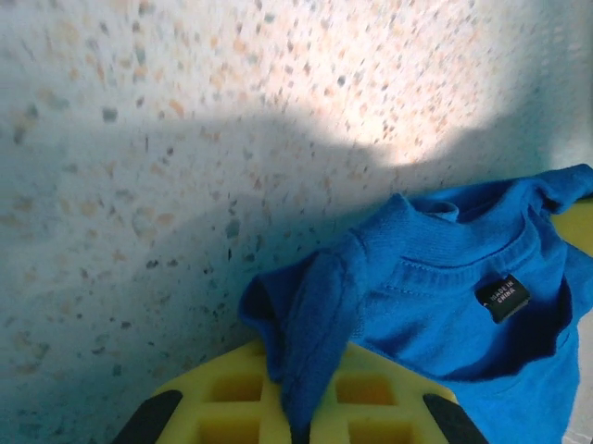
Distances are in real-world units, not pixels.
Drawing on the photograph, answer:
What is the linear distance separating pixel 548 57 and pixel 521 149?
3.34 inches

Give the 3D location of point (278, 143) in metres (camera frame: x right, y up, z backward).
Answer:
(-0.005, 0.022, -0.103)

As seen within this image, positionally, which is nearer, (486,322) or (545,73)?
(486,322)

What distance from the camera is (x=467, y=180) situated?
0.606 feet

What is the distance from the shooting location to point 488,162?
7.94 inches

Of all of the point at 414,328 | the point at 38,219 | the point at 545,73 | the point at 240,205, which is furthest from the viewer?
the point at 545,73

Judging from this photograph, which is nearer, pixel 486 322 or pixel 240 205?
pixel 240 205

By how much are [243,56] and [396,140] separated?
0.236 ft

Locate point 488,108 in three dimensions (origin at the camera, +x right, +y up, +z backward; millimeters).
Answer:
(106, 62, -197)

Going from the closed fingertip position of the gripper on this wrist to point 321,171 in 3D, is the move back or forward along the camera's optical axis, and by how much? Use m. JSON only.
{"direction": "forward", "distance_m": 0.022}

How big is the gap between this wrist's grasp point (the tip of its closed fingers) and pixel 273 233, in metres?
0.03

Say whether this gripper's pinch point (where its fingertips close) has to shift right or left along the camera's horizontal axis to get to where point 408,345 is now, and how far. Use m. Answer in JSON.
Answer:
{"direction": "right", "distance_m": 0.036}

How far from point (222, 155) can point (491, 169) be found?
0.17 metres

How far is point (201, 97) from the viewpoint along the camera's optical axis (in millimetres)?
87

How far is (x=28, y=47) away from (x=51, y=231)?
0.03 metres

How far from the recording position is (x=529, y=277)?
15.5cm

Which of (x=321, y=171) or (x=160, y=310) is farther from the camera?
(x=321, y=171)

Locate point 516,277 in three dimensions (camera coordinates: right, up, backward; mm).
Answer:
(91, -23, -147)

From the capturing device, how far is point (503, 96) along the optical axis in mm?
209

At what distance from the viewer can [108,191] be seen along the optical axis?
75mm

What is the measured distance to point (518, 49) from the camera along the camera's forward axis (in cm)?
22.0

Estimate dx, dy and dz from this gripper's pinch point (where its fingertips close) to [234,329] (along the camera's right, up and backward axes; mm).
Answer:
(-18, 5, -5)

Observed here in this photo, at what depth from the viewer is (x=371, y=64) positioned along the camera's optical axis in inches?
5.06

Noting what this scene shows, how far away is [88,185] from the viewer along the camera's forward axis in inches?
2.85

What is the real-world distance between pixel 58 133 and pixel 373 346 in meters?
0.10

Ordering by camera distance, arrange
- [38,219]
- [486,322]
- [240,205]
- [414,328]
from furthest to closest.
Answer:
[486,322]
[414,328]
[240,205]
[38,219]

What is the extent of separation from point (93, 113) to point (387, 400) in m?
0.08
